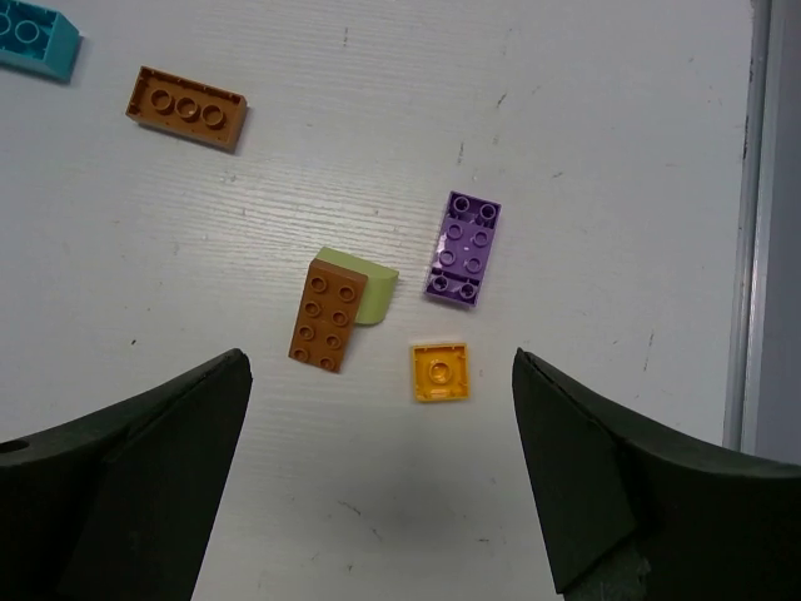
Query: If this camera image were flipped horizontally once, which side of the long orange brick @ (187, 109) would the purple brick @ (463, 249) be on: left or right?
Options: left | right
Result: left
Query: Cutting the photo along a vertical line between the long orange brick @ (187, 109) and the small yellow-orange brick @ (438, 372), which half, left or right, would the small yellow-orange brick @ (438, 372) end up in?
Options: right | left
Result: right
